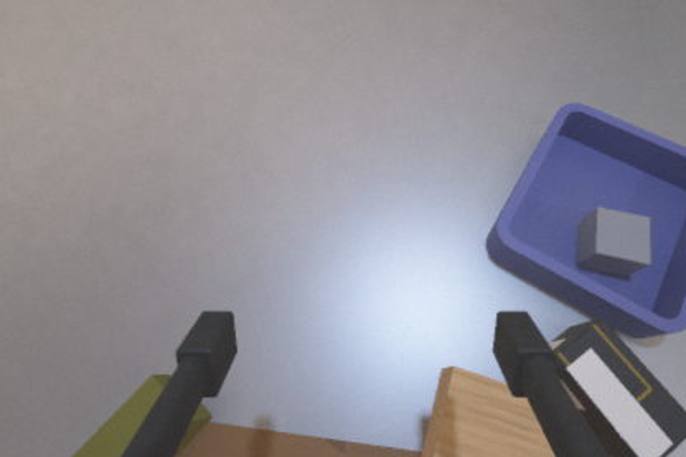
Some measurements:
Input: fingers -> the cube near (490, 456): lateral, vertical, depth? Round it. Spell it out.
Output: Right six centimetres, down ten centimetres and forward five centimetres
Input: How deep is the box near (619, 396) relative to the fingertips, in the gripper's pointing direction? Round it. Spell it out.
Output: Seven centimetres
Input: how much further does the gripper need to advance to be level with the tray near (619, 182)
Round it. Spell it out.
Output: Nineteen centimetres
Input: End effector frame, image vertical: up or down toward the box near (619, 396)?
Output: Down
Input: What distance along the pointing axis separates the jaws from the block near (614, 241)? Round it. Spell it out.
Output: Thirteen centimetres
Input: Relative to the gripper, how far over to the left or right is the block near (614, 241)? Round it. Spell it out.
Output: Right fifteen centimetres
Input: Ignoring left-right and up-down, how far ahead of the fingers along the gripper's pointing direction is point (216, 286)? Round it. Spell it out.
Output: Sixteen centimetres
